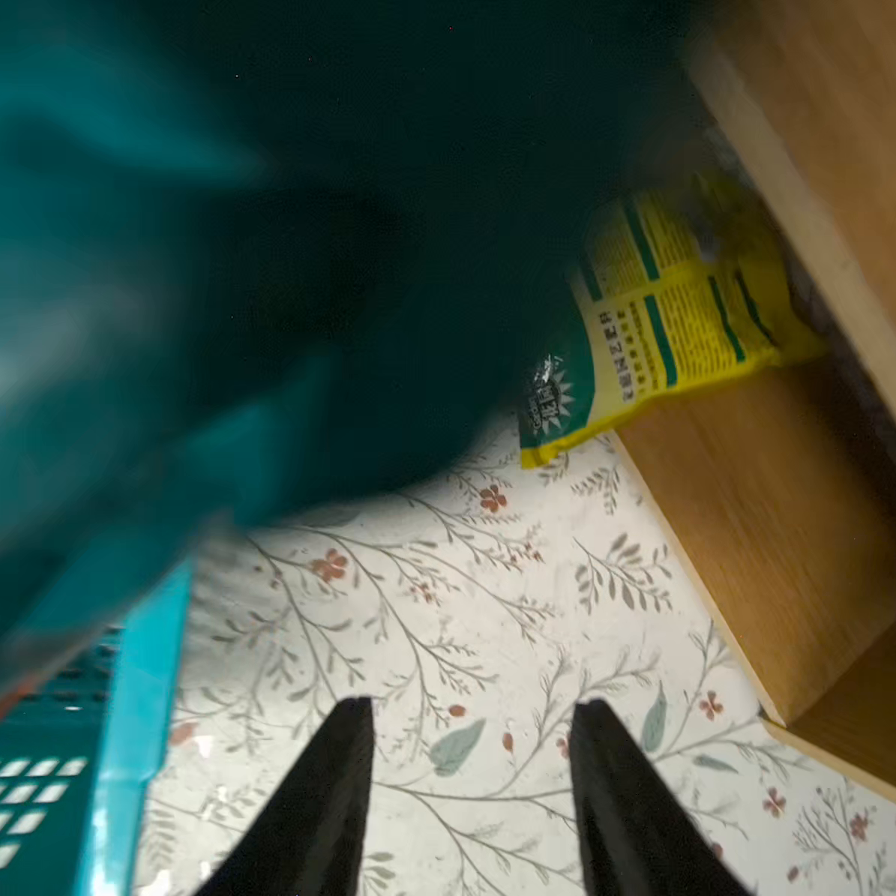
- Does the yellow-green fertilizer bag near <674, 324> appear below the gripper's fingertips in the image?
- No.
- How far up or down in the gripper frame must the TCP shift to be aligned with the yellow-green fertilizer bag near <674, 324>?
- It's 0.022 m up.
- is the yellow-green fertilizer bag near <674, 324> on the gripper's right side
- yes
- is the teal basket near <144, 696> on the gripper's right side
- no
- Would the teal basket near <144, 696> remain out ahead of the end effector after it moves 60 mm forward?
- no
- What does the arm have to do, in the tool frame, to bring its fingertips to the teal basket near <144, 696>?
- It's 0.098 m left, 0.039 m down and 0.036 m forward.
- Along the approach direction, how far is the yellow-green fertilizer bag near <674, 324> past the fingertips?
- About 0.192 m along the axis.
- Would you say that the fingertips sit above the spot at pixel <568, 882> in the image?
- Yes.
